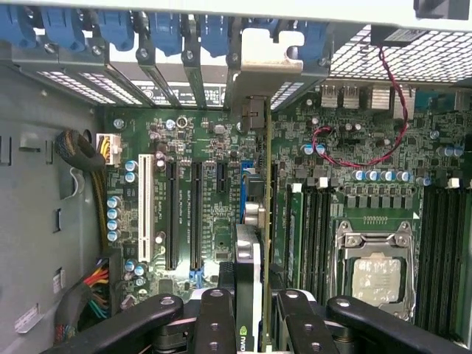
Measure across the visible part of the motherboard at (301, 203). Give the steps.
True size ~ 30.1 cm
Opposite edges: (107, 201), (458, 206)
Size in pixels = sqrt((458 - 107)**2 + (206 - 201)**2) = 351 px
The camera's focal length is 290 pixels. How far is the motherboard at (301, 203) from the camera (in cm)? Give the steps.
Depth = focal length * true size / size in pixels = 290 * 30.1 / 351 = 24.9 cm
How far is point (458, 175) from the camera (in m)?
0.255
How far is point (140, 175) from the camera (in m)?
0.227
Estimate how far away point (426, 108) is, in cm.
25.1
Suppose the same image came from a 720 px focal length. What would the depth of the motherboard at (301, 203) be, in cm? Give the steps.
Depth = focal length * true size / size in pixels = 720 * 30.1 / 351 = 61.7 cm
